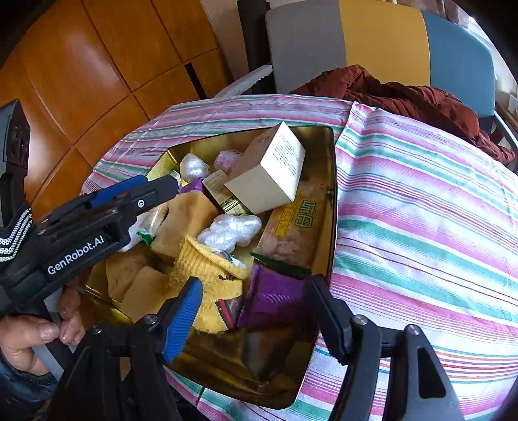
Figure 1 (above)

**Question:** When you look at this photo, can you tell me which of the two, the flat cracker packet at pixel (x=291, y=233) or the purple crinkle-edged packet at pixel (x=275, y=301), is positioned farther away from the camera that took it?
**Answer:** The flat cracker packet

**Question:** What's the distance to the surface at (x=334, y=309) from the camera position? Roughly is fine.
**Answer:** 8 centimeters

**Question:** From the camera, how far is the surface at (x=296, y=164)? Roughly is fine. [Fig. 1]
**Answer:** 21 centimeters

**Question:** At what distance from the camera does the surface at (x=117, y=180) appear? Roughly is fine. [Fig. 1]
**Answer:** 45 centimeters

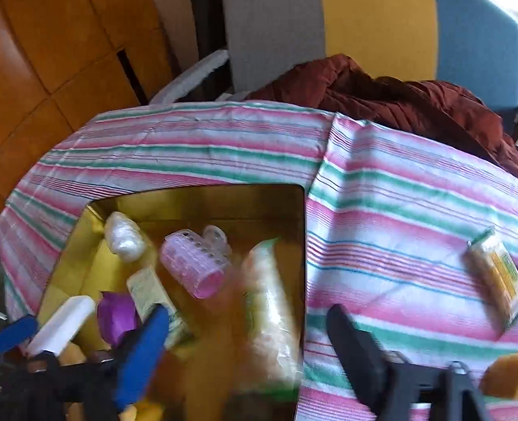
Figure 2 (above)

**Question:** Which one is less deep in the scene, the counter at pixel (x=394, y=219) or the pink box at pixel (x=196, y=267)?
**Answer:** The pink box

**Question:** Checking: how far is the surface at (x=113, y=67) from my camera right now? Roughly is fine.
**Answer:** 84 centimeters

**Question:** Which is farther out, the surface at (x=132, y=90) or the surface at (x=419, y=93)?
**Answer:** The surface at (x=132, y=90)

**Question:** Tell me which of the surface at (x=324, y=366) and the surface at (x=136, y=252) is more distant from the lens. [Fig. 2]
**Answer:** The surface at (x=136, y=252)

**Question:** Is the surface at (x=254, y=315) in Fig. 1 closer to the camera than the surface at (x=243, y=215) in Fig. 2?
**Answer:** Yes

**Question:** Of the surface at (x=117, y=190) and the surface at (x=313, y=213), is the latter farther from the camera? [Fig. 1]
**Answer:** Yes

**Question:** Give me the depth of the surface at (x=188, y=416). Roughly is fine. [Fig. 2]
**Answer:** 15 centimeters

